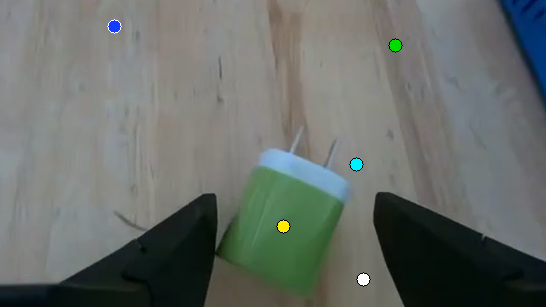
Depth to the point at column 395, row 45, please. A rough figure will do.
0.15 m.
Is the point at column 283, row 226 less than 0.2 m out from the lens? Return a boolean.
True
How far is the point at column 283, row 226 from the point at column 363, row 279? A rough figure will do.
Approximately 0.05 m.
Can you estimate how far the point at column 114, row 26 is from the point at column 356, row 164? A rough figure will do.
Around 0.11 m.
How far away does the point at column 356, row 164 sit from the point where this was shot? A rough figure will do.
I'd estimate 0.13 m.
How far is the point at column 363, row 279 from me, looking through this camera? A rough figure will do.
The depth is 0.12 m.
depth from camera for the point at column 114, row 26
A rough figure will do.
Around 0.14 m.
